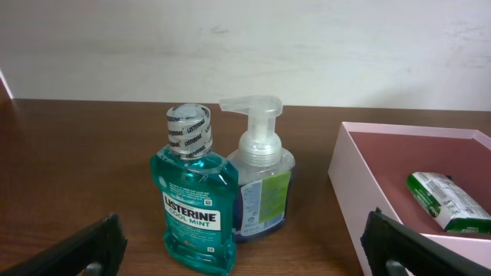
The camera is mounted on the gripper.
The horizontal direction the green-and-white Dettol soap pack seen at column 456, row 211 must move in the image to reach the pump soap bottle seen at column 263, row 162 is left.
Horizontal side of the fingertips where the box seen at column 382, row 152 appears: right
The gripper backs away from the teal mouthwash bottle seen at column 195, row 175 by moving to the right.
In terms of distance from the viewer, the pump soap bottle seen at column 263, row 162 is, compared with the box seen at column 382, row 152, closer.
